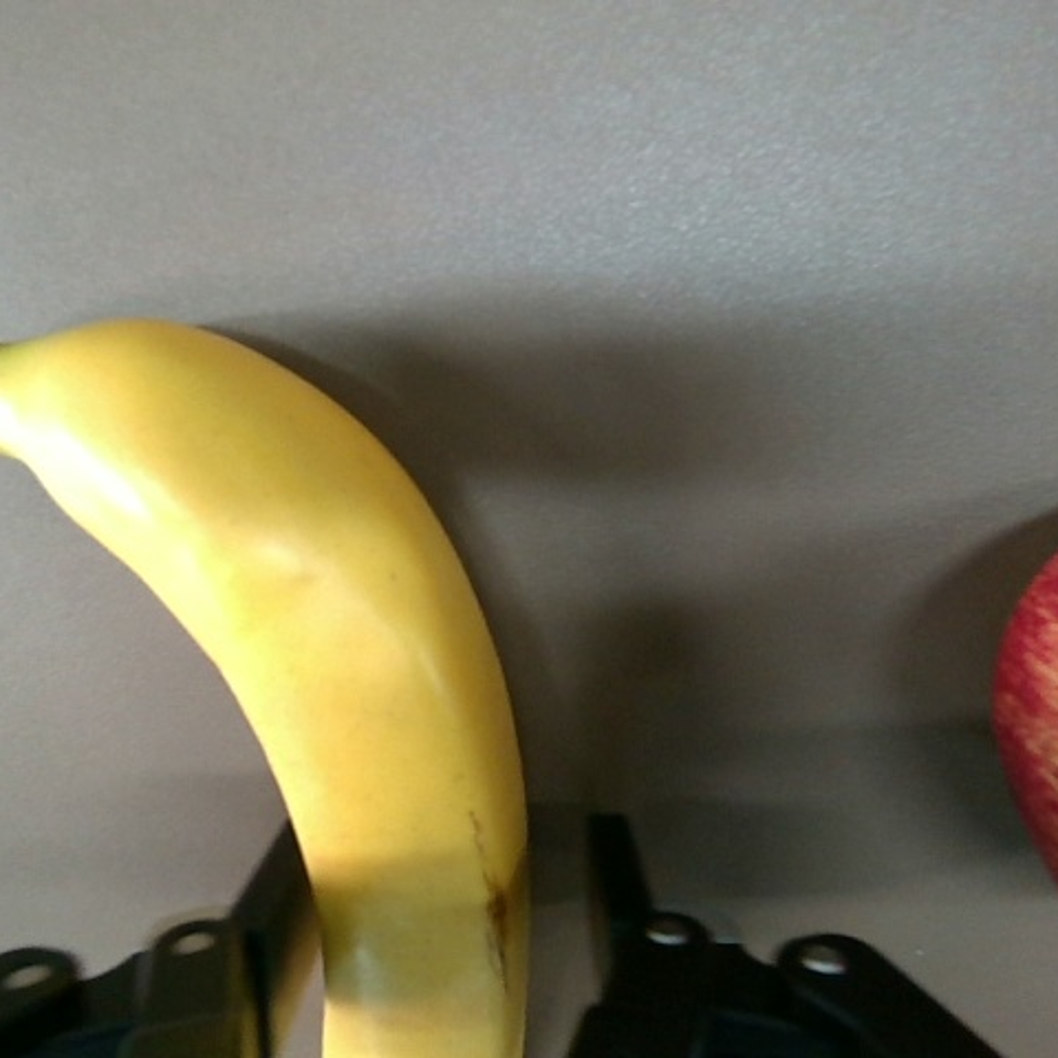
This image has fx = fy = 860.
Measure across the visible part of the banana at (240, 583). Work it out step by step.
Actual size ≈ 12.5 cm
Endpoints: (64, 330), (523, 991)
Size in pixels = √((523 − 64)² + (991 − 330)²) = 805 px
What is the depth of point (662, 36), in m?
0.12
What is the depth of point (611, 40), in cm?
12.3
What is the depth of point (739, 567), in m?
0.14
